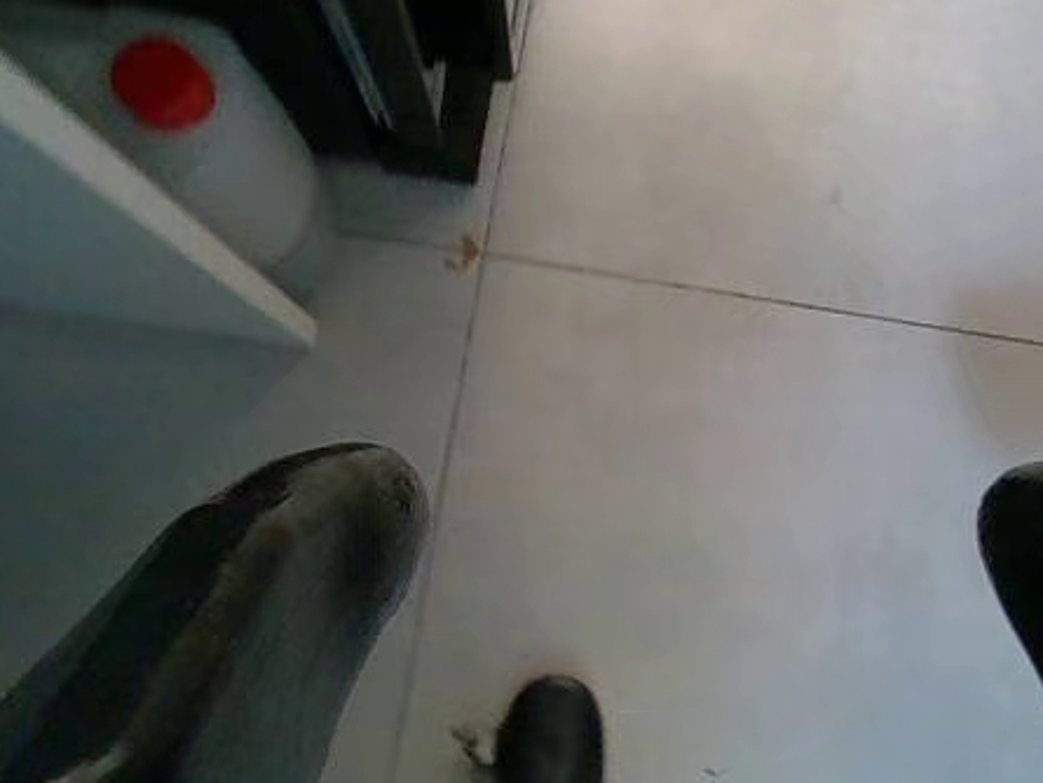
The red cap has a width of five centimetres.
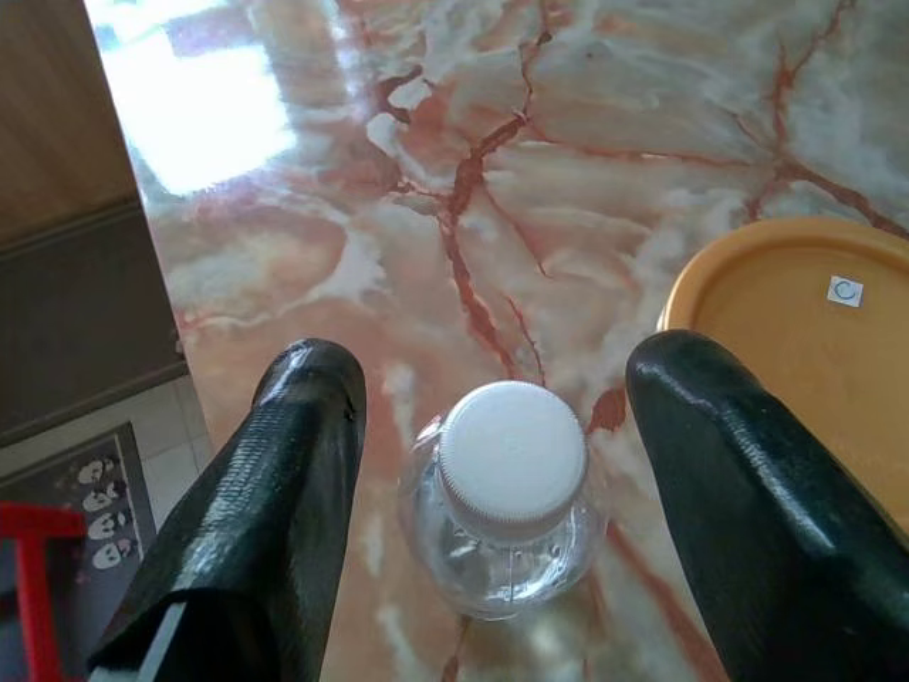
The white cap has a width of three centimetres.
